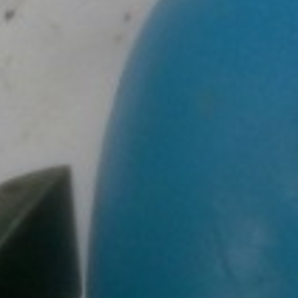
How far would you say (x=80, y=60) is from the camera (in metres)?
0.226

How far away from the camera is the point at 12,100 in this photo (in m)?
0.233

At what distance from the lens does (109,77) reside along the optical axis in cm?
22.5

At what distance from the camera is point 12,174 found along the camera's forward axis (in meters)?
0.240

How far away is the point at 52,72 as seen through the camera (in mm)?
228

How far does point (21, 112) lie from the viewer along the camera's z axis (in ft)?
0.767

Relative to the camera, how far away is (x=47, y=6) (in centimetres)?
22.4
